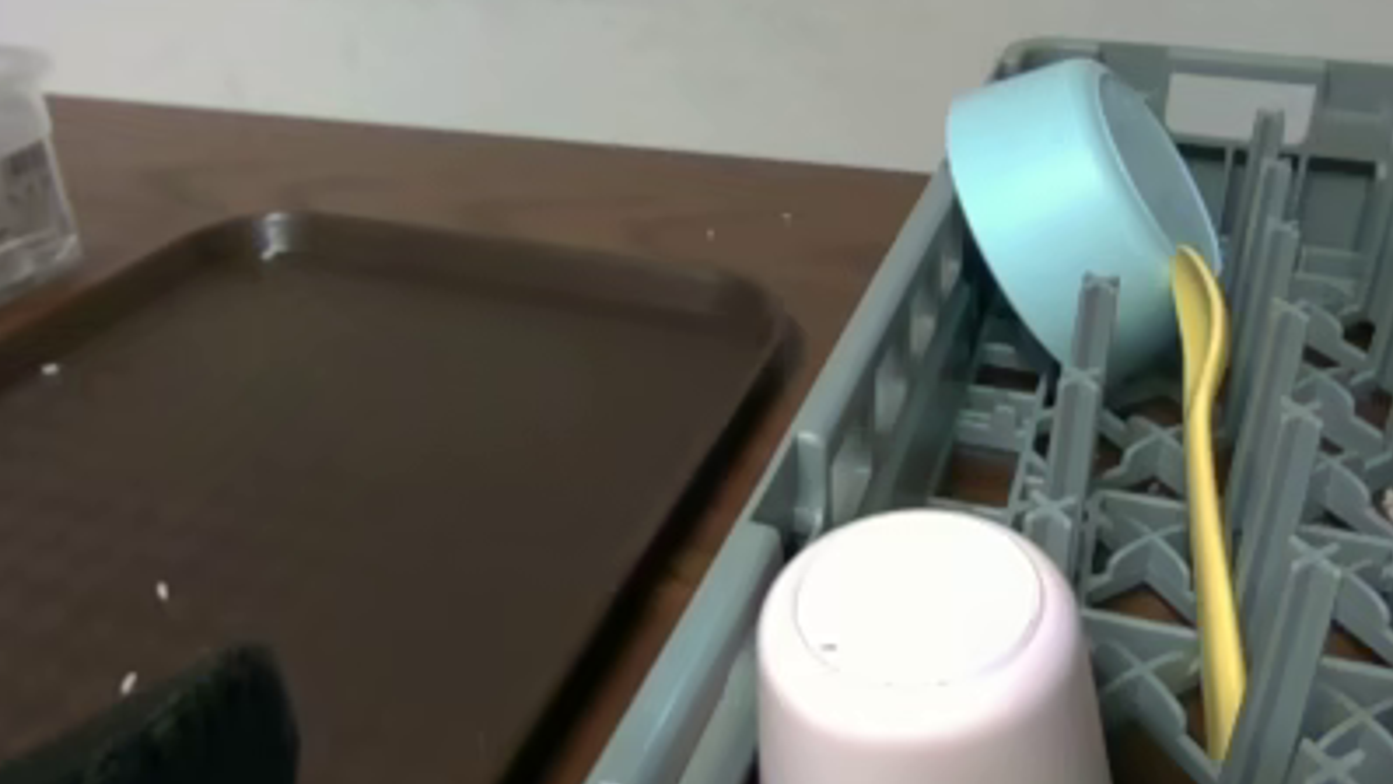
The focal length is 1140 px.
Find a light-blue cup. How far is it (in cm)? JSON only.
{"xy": [1076, 190], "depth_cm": 35.3}
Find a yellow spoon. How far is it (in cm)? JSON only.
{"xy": [1202, 313], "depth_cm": 34.5}
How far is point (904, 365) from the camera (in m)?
0.323
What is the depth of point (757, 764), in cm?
20.9
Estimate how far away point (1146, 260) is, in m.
0.353
